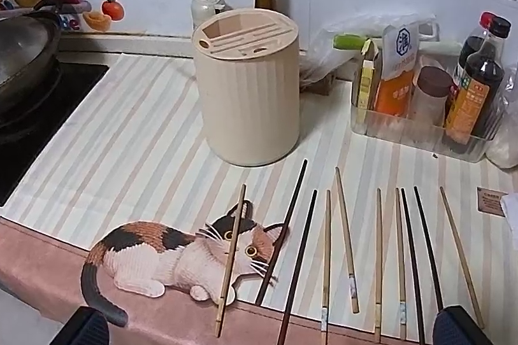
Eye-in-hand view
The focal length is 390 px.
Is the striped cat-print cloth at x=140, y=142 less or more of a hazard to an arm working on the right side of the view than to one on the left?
less
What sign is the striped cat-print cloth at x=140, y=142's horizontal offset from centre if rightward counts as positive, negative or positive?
negative
